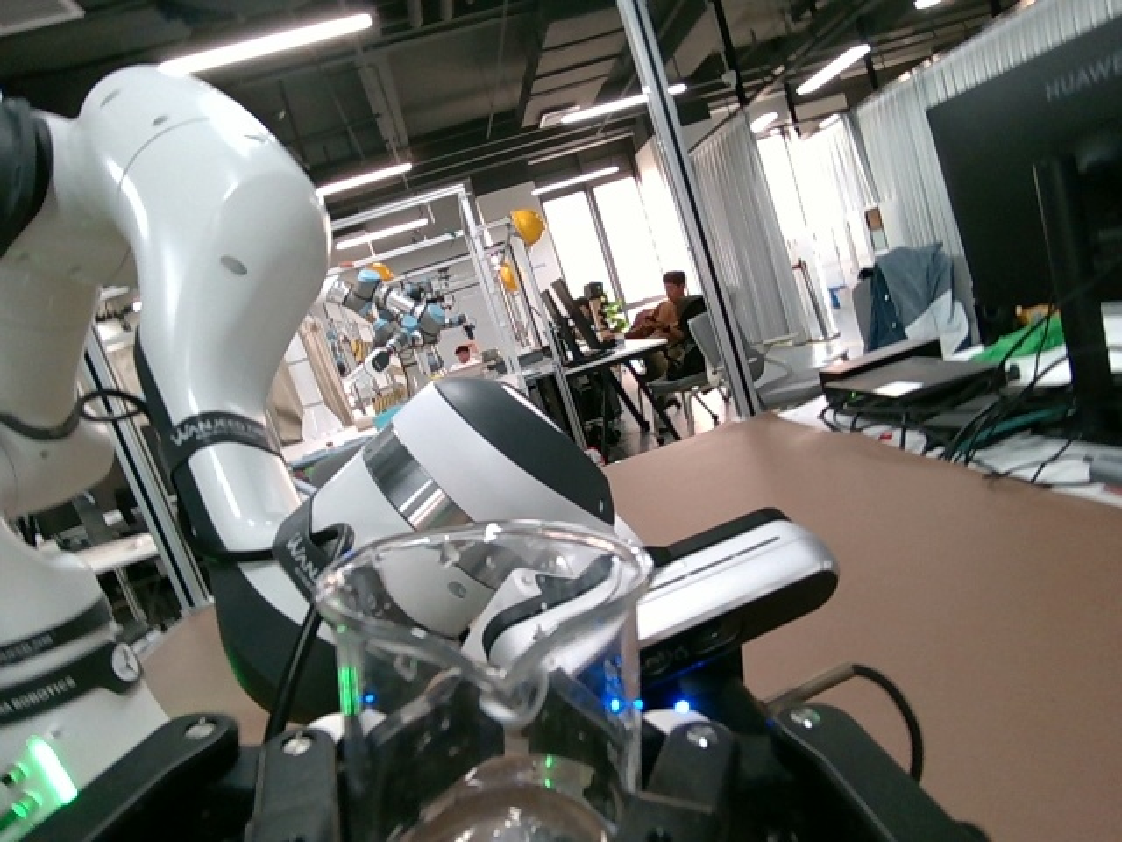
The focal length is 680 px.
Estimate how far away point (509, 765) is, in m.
0.097
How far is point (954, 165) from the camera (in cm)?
97.4
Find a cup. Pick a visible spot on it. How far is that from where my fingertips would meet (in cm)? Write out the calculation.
Where the fingertips would meet: at (520, 670), depth ≈ 16.4 cm
Cup: at (488, 644), depth ≈ 10.9 cm
Forward = object depth - fingertip depth = 10.9 - 16.4 = -5.5 cm
Right of the fingertips ≈ -0.2 cm
Down from the fingertips ≈ -2.4 cm
Distance = √(forward² + right² + down²) = √((-5.5)² + (-0.2)² + (-2.4)²) = 6.0 cm
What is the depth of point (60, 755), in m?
0.609
